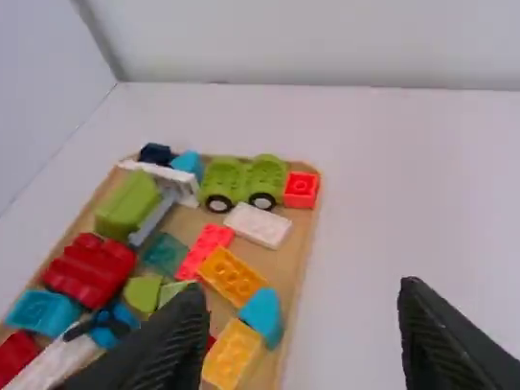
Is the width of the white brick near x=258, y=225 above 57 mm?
No

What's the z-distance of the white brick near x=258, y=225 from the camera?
378 mm

